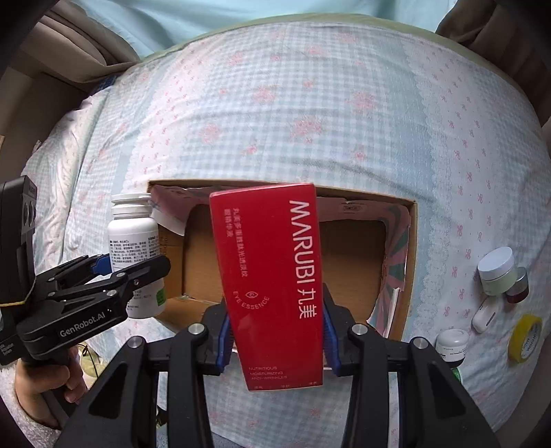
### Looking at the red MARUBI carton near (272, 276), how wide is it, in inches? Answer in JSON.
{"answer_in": 1.6}

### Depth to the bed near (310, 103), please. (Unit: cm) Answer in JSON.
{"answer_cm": 29.1}

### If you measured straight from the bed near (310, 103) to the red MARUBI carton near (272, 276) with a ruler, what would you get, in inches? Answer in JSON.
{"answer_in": 12.4}

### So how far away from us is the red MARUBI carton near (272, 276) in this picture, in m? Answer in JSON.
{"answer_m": 0.081}

